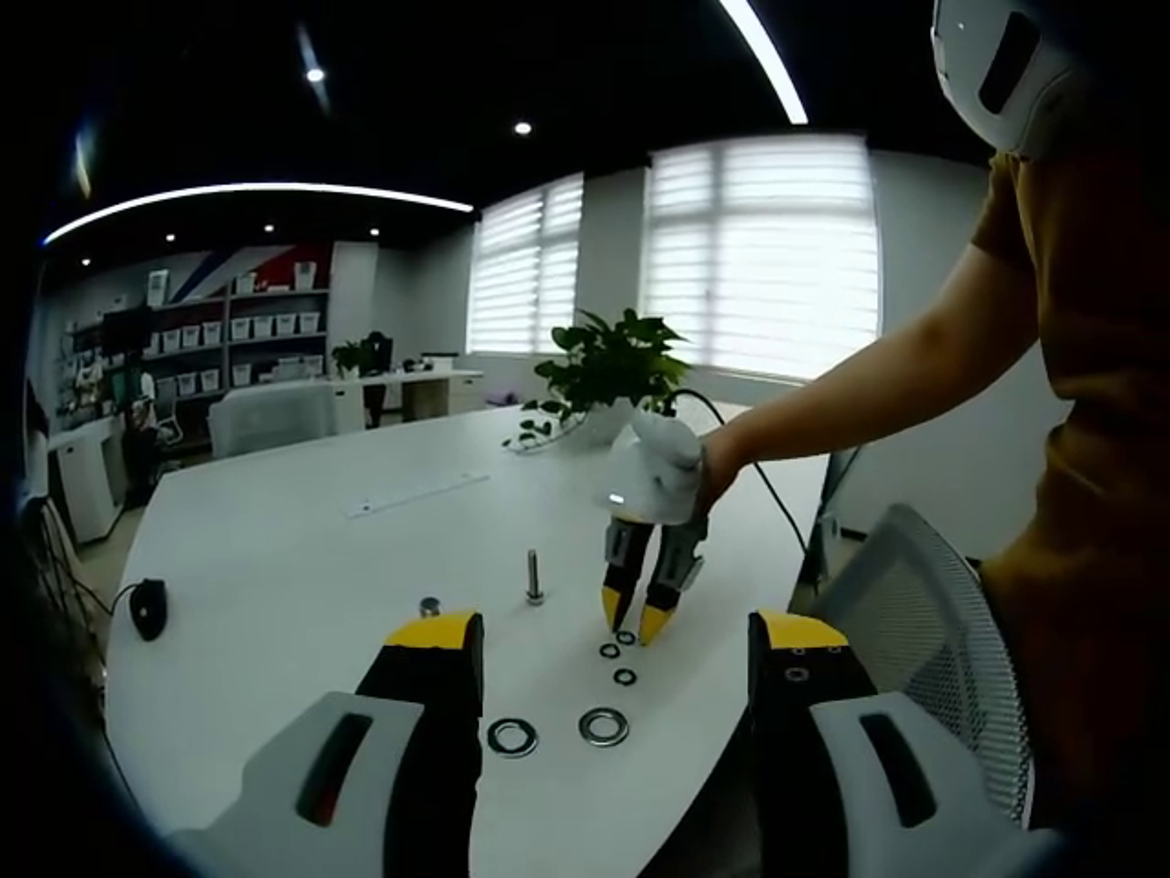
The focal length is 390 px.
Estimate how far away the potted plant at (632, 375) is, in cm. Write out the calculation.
Actual span ≈ 36.8 cm
Endpoints: (546, 380), (684, 372)
Apparent span = sqrt((684 - 546)^2 + (380 - 372)^2) = 138 px
Distance from the camera = focal length * actual span / apparent span = 390 * 36.8 / 138 = 104.0 cm
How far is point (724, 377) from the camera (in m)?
2.402
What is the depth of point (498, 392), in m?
3.918
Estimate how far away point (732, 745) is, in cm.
20.6
